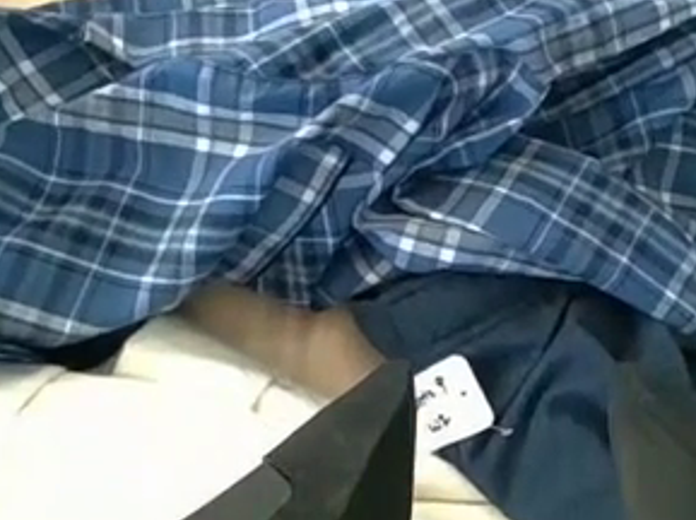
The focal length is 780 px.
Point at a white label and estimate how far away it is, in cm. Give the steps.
Location: (449, 396)
Edge pixels: (425, 371), (459, 438)
Size in the image = √((459 - 425)² + (438 - 371)²) = 75 px
Actual size ≈ 3.4 cm
Distance from the camera = focal length × actual size / size in the image = 780 × 3.4 / 75 = 35.4 cm
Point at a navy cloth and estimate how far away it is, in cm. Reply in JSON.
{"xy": [545, 335], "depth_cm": 35.4}
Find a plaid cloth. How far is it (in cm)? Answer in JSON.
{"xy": [615, 44], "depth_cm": 39.4}
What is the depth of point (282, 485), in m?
0.07
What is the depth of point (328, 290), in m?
0.38
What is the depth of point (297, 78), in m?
0.36
